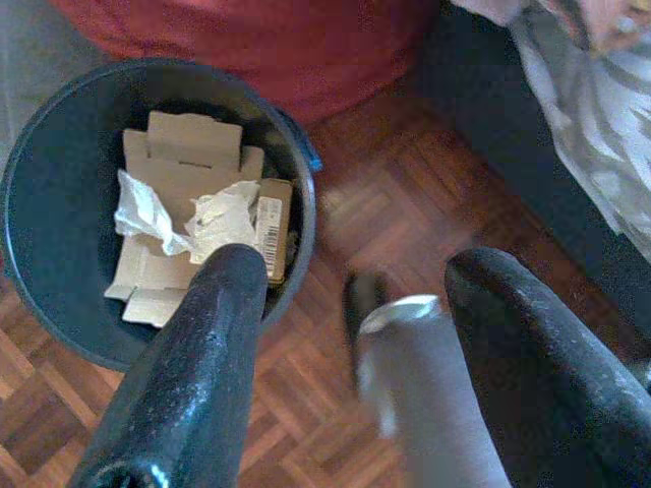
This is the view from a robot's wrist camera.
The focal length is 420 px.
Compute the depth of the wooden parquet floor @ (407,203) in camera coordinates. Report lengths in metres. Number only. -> 0.649
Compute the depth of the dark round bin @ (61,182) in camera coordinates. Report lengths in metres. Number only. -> 0.450
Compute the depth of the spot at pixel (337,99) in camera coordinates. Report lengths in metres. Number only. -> 0.580
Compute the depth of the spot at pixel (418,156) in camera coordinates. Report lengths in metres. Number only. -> 0.647
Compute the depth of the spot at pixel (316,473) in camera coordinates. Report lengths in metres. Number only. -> 0.669
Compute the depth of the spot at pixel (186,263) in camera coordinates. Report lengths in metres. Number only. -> 0.516
